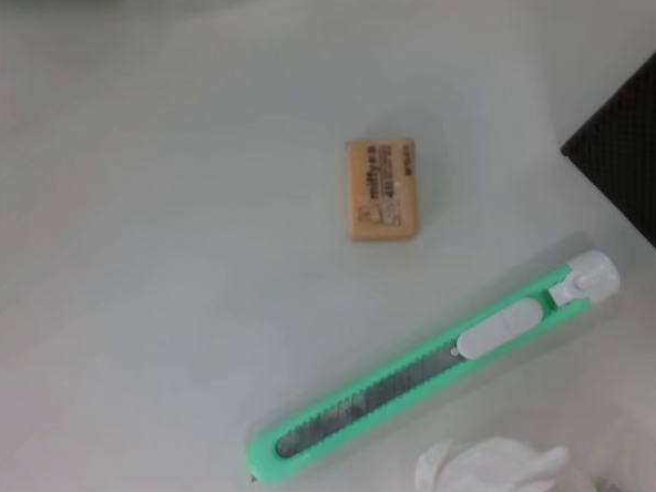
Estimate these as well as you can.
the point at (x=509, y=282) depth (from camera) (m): 0.217
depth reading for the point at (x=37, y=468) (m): 0.211
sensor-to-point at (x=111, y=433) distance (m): 0.212
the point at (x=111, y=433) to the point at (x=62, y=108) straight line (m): 0.110
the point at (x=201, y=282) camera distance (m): 0.220
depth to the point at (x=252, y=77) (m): 0.232
